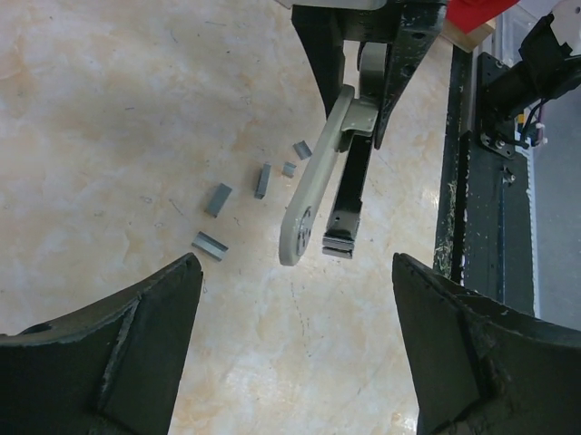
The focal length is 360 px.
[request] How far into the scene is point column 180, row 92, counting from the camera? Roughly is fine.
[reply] 35 centimetres.
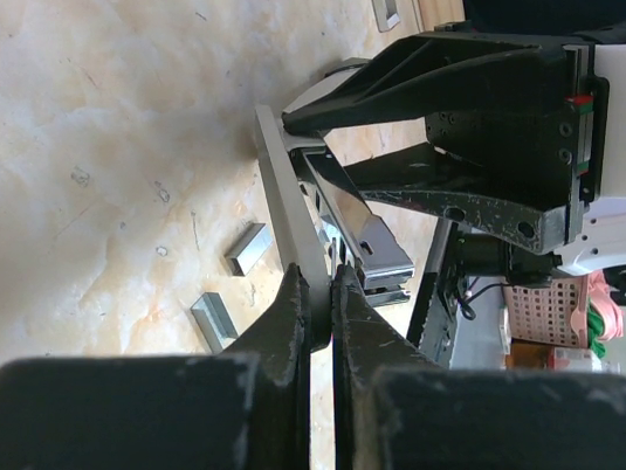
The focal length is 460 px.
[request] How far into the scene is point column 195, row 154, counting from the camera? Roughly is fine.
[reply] 22 centimetres.
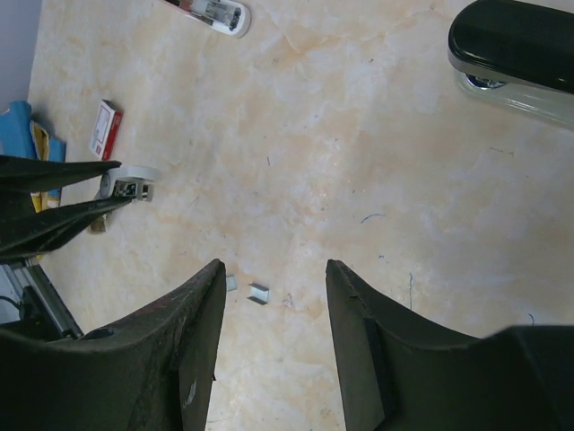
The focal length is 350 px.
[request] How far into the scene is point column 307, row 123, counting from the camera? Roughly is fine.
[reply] 27 centimetres.
